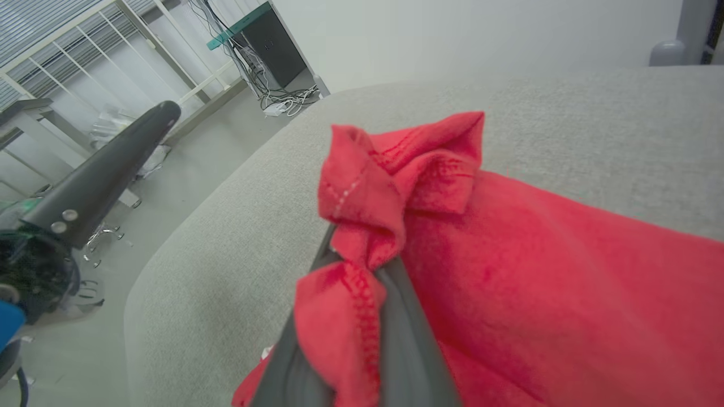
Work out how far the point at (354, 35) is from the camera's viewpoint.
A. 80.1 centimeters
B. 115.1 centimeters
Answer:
A
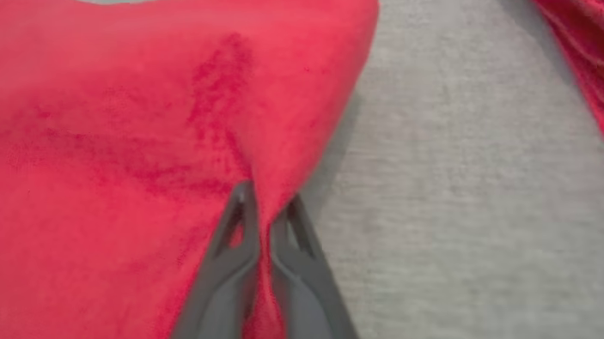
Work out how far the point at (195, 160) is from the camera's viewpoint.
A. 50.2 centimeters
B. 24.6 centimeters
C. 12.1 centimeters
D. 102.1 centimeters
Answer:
C
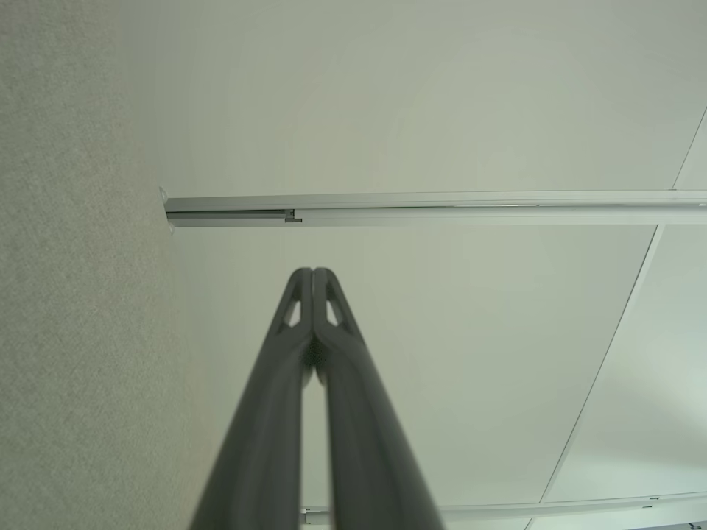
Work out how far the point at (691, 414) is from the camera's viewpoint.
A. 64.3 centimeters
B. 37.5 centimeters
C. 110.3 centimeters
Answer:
C
